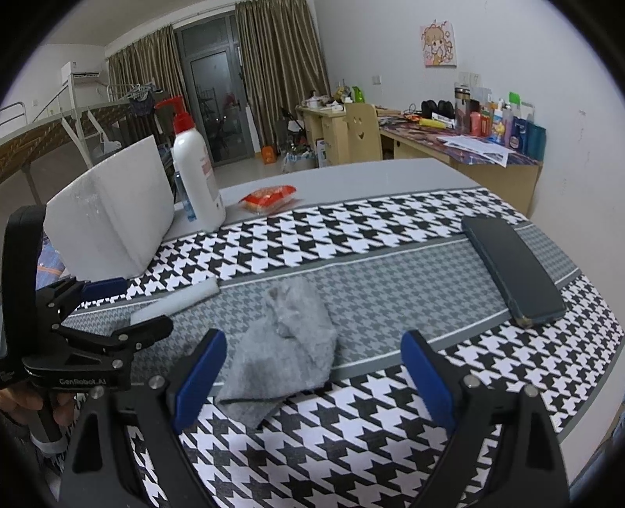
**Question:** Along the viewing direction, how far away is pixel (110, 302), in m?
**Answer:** 0.234 m or so.

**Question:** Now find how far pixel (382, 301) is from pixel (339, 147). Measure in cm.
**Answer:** roughly 167.7 cm

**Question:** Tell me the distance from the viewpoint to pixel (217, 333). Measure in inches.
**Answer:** It's 4.2 in away.

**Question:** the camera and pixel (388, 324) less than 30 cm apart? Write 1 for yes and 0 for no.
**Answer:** 1

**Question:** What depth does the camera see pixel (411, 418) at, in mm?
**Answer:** 118 mm.

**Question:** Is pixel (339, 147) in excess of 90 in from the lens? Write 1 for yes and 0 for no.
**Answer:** 0

